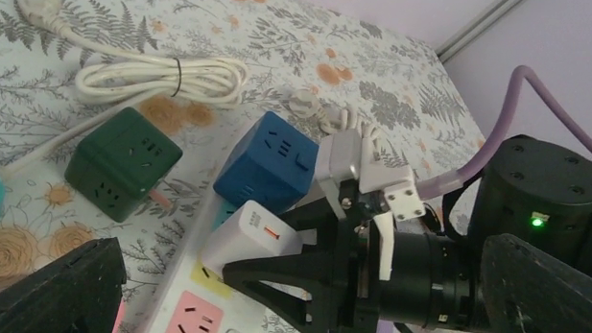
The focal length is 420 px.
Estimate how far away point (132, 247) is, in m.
0.315
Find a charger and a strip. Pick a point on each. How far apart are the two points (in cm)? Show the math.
Charger: pixel (253, 238), depth: about 26.4 cm
Strip: pixel (194, 317), depth: about 28.1 cm
Gap in the image plane: about 7.3 cm
Depth gap = 28.1 - 26.4 = 1.7 cm
Distance = sqrt(gap in the image plane^2 + depth gap^2) = sqrt(7.3^2 + 1.7^2) = 7.5 cm
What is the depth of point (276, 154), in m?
0.327
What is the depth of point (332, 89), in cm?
59.5
